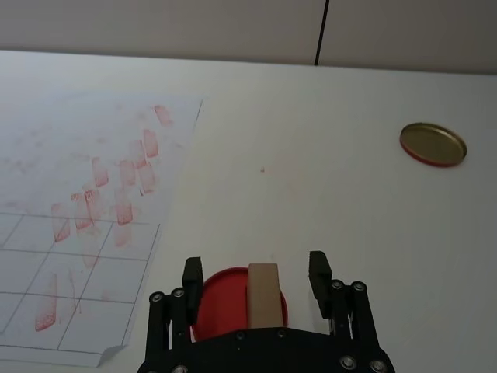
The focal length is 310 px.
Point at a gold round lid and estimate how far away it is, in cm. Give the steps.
Pixel: (432, 143)
Opposite edges: (400, 133), (465, 155)
Span in pixels = sqrt((465 - 400)^2 + (155 - 133)^2) = 69 px
True span ≈ 6.6 cm
Distance = focal length * true span / span in pixels = 310 * 6.6 / 69 = 29.7 cm
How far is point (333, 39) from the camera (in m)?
0.392
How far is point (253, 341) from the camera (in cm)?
10.9
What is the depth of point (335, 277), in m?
0.229
